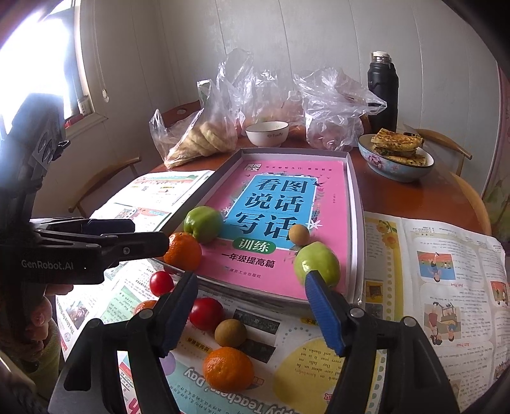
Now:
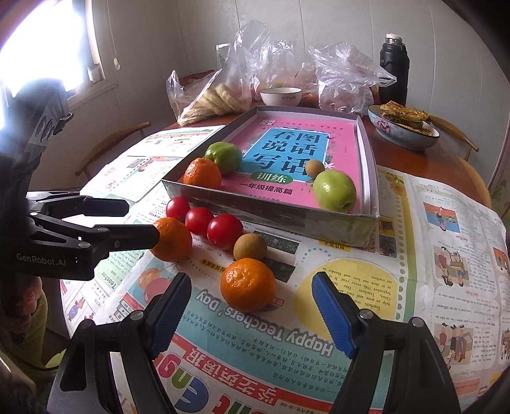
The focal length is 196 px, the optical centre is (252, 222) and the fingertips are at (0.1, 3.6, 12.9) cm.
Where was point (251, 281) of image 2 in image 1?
[228, 375]
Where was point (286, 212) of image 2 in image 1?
[264, 300]
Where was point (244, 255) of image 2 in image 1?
[223, 343]
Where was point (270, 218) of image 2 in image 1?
[250, 301]
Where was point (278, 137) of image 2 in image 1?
[263, 188]
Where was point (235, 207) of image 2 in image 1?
[216, 288]
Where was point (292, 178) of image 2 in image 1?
[275, 245]
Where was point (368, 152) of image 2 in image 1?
[358, 202]
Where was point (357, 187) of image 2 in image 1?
[343, 254]
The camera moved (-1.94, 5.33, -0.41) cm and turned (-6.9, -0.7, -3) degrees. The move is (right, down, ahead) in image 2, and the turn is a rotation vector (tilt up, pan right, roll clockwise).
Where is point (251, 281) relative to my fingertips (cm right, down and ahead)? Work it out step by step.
Match in image 1: (228, 375)
Lens distortion: too large to triangulate
Depth ≈ 12.1 cm
Right of the camera = (x - centre x) · depth / focal length = (251 - 252) · 12.1 / 196 = -0.1 cm
Down from the camera = (y - centre y) · depth / focal length = (281 - 222) · 12.1 / 196 = 3.6 cm
From the fingertips = (right, down, depth) - fingertips = (-0.1, 3.6, 12.1) - (0.1, 3.6, 12.9) = (-0.2, 0.0, -0.8) cm
Would the fingertips close on that exact spot? yes
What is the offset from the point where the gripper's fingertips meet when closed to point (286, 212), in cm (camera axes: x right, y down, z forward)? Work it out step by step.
Match in image 1: (264, 300)
Lens distortion: small
Corrected for the turn = (264, 300) rotated by (6.9, 0.7, 3) degrees = (263, 274)
Parallax in y = 274 - 212 = 62 px
Pixels from centre = 274 - 222 = 52 px
Depth = (focal length · move down - pixels from centre · move ahead) / parallax = (196 · 5.33 - 52 · (-0.41)) / 62 = (1044.68 - (-21.32)) / 62 = 1066 / 62 = 17.2 cm
Right of the camera = (x - centre x) · depth / focal length = (286 - 252) · 17.2 / 196 = 3.0 cm
Down from the camera = (y - centre y) · depth / focal length = (212 - 222) · 17.2 / 196 = -0.9 cm
From the fingertips = (right, down, depth) - fingertips = (3.0, -0.9, 17.2) - (0.1, 3.6, 12.9) = (2.9, -4.5, 4.3) cm
Would the fingertips close on that exact spot? no
